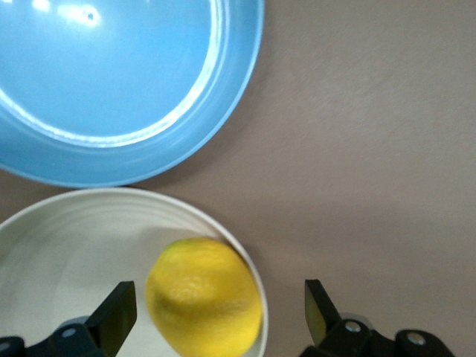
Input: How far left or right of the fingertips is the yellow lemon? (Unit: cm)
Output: 1.0 to the left
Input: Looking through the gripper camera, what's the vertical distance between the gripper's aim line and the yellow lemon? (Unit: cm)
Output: 1.3 down
